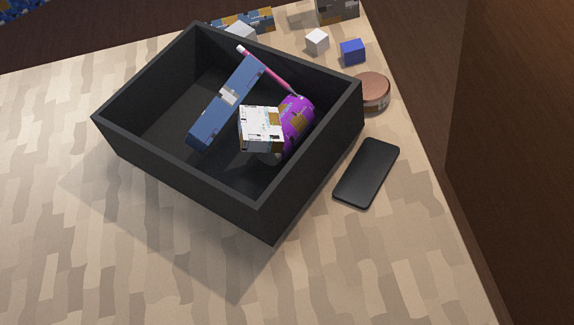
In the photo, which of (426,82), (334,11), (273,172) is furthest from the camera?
(426,82)

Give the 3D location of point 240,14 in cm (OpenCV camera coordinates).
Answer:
(-10.8, -34.3, 117.0)

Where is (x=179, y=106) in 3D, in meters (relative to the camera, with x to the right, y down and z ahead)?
(-0.230, -0.119, 1.075)

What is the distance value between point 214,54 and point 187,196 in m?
0.34

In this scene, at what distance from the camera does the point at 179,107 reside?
1.07m

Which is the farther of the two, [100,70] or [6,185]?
[100,70]

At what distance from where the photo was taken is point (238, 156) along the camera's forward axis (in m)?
0.97

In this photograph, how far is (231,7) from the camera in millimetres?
2767

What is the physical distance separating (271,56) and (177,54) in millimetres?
210

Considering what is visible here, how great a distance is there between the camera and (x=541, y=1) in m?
0.97

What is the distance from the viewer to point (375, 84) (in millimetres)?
974

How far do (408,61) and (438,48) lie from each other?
0.523ft

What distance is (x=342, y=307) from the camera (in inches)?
30.04

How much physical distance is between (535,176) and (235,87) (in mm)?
746

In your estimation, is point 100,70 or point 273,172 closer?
point 273,172

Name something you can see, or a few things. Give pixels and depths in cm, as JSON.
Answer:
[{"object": "box", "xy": [224, 103], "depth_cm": 86.6}, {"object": "phone", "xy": [365, 172], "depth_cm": 88.9}, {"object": "block", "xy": [352, 51], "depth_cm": 103.7}, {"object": "can", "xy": [374, 91], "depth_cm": 96.4}]

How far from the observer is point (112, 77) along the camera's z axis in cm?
117.3

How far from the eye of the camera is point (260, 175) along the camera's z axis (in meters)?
0.93
